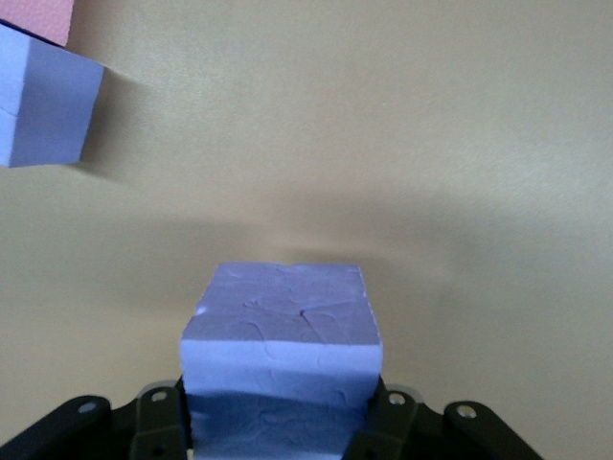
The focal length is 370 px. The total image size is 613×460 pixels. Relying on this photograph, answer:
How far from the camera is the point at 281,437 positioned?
0.12 m

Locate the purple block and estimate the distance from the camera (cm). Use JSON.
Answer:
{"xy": [283, 359], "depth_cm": 11.0}

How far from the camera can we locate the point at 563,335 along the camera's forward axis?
0.27 m

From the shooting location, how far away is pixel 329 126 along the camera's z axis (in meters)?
0.23

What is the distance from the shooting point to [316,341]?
0.359ft

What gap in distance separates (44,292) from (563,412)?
0.39 m

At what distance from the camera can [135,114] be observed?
0.747 feet

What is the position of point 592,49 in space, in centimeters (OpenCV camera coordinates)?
(17.2, -11.3, 22.5)

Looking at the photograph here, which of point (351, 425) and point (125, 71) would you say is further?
point (125, 71)

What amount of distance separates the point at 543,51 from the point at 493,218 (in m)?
0.10

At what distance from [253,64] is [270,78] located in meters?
0.01

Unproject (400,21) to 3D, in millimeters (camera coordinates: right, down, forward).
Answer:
(54, -126, 219)

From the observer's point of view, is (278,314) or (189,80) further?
(189,80)

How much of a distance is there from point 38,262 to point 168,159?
0.375ft

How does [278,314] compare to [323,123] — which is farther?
[323,123]

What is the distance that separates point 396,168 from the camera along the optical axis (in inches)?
9.37

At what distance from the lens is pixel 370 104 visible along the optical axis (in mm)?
229

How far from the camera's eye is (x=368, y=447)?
3.39 inches
